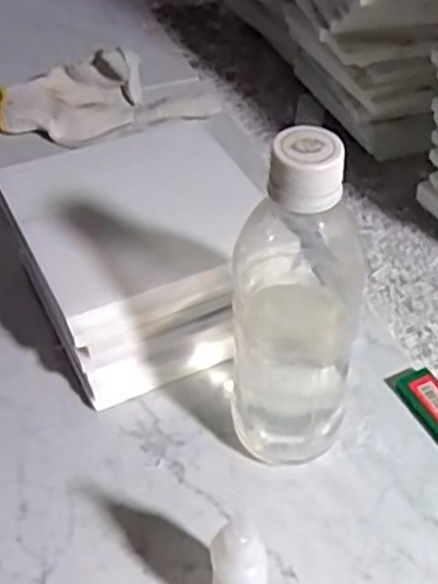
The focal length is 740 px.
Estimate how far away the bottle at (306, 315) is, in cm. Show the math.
Endpoints: (297, 124), (297, 462)
Real span ≈ 17.2 cm
Span in pixels = 462 - 124 = 338 px
Distance from the camera = focal length × real span / span in pixels = 740 × 17.2 / 338 = 37.7 cm
